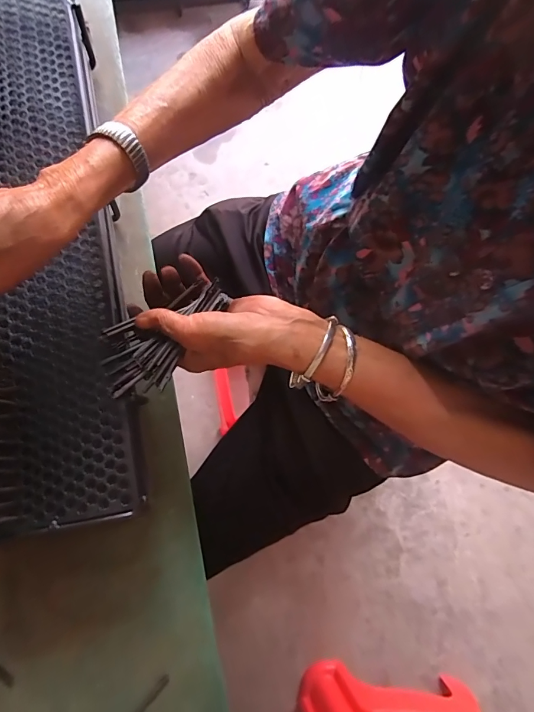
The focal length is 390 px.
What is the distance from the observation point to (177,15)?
116.9 cm

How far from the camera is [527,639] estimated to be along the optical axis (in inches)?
41.69

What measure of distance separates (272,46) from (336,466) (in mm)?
429

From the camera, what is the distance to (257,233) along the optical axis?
0.50 metres

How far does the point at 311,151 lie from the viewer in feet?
3.92

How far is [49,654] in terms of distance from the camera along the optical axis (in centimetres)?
34.6

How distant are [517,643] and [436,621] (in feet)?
0.68

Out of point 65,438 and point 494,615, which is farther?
point 494,615

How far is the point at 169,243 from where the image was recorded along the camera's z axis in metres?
0.53

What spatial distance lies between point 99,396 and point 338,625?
2.898 ft

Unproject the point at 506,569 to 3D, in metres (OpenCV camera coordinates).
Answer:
(0.560, 0.512, 1.078)

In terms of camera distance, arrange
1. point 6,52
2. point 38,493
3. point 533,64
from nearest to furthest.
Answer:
point 533,64 → point 38,493 → point 6,52

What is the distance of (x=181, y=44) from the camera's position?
1205 millimetres

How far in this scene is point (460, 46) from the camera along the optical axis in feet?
0.70

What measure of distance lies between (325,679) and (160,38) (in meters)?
1.80

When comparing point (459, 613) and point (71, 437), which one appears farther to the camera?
point (459, 613)

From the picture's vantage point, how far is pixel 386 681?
36.93 inches

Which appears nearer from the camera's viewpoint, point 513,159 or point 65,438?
point 513,159

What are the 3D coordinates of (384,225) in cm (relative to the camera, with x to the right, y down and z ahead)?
(8.2, -10.0, 30.3)

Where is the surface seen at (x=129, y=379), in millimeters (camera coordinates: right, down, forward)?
(-121, 18, 317)

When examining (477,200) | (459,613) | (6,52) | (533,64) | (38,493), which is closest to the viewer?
(533,64)

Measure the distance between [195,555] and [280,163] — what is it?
113.4 cm

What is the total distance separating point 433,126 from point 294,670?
1032mm
